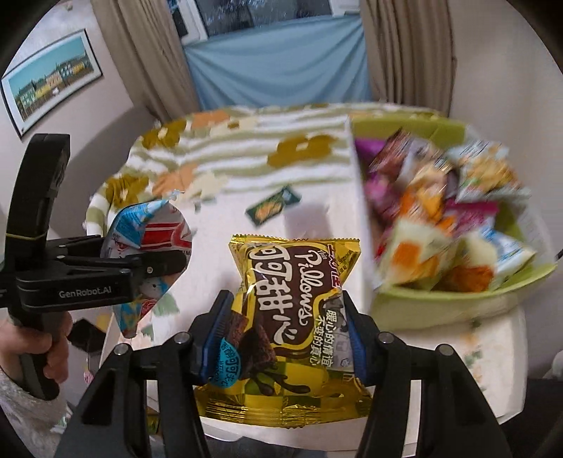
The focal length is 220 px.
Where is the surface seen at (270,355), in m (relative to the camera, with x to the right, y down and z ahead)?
(-0.005, 0.058, 0.087)

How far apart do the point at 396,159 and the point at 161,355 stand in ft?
0.918

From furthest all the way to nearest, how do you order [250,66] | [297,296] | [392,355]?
[250,66] → [297,296] → [392,355]

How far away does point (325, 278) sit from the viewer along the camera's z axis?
110 mm

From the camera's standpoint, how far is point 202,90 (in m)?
1.371

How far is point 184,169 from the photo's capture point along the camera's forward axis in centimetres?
100.1

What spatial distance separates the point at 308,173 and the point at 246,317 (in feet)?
2.386

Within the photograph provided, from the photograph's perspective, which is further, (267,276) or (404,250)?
(404,250)

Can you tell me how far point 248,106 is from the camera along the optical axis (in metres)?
1.479

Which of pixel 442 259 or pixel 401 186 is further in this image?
pixel 401 186

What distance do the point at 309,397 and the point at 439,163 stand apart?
0.278m

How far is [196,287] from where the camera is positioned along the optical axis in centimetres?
33.0

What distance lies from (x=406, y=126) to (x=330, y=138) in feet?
1.919

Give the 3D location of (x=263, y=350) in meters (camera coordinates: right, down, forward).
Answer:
(-0.008, 0.056, 0.088)

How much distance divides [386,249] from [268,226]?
225 mm

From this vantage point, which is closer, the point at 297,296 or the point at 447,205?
the point at 297,296

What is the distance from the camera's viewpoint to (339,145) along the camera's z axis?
83.5cm

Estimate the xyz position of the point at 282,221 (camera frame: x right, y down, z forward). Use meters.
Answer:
(0.002, -0.013, 0.383)

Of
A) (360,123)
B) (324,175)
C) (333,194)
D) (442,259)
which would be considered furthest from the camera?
(324,175)

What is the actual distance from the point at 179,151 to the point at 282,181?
2.368 feet

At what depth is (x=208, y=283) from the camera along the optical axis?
330 mm

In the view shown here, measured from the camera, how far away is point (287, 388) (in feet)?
0.257

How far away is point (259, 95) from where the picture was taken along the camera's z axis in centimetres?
140.7
